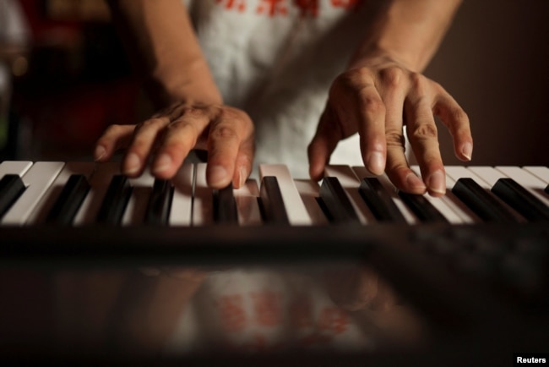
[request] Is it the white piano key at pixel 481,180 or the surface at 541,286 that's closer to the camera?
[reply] the surface at 541,286
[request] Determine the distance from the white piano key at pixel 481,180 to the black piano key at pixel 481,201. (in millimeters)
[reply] 53 mm
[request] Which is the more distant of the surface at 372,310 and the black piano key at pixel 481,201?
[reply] the black piano key at pixel 481,201
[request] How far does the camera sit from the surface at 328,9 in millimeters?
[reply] 935 mm
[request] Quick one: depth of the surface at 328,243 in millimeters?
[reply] 518 mm
